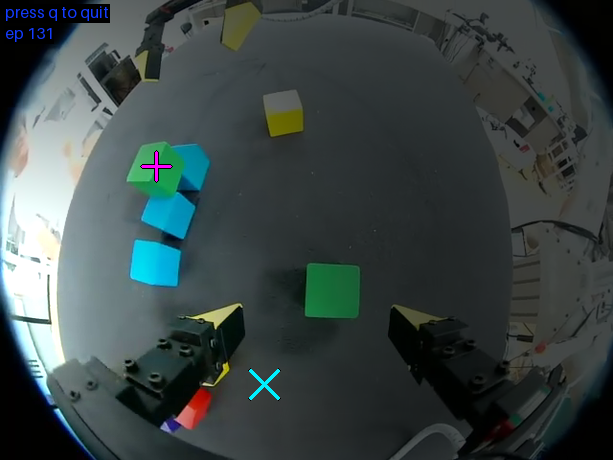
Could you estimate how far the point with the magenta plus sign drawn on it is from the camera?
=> roughly 9 cm
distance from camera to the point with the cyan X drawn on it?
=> roughly 11 cm
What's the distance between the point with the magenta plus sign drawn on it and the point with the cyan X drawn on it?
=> roughly 17 cm
